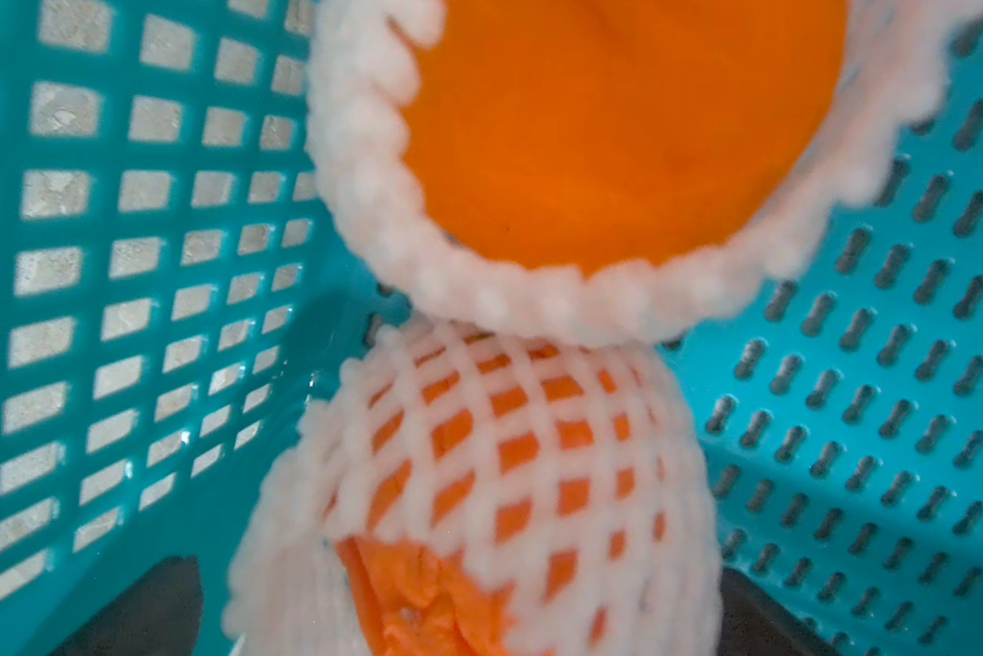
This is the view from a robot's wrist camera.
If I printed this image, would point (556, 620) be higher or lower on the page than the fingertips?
Lower.
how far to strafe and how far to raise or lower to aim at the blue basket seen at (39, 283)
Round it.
2 inches left; 2 inches up.
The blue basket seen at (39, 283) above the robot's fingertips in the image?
Yes.
